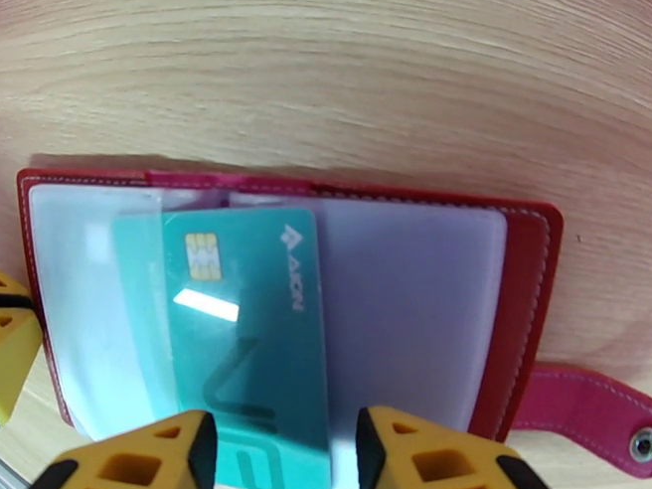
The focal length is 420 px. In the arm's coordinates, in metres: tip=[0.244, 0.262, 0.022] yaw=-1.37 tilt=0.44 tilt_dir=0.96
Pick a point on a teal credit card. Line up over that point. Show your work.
Teal credit card: at (241, 324)
Going straight down, the gripper lands at: (297, 415)
Gap right in the image ≈ -0.014 m
Gap up in the image ≈ 0.024 m
Image right, in the arm's axes = (cos(yaw), sin(yaw)) = (cos(-1.37), sin(-1.37)) = (0.199, -0.980)
Image up, in the arm's axes = (-sin(yaw), cos(yaw)) = (0.980, 0.199)
Move = gap right × image right + gap up × image up = -0.014 × (0.199, -0.980) + 0.024 × (0.980, 0.199) = (0.021, 0.018) m
New position = tip + move = (0.244, 0.262) + (0.021, 0.018) = (0.265, 0.280) m
Distance to move = √(0.021² + 0.018²) = 0.028 m
Lined up before the move (within 0.02 m)? 0.028 ≥ 0.02, so no
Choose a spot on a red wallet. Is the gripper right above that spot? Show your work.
Red wallet: at (577, 404)
Going straight down, the gripper lands at: (297, 415)
Gap right in the image ≈ 0.076 m
Gap up in the image ≈ 0.000 m
Image right, in the arm's axes = (cos(yaw), sin(yaw)) = (cos(-1.37), sin(-1.37)) = (0.199, -0.980)
Image up, in the arm's axes = (-sin(yaw), cos(yaw)) = (0.980, 0.199)
Move = gap right × image right + gap up × image up = 0.076 × (0.199, -0.980) + 0.000 × (0.980, 0.199) = (0.015, -0.074) m
New position = tip + move = (0.244, 0.262) + (0.015, -0.074) = (0.259, 0.188) m
Distance to move = √(0.015² + (-0.074)²) = 0.076 m
Lined up (within 0.02 m)? 0.076 ≥ 0.02, so no
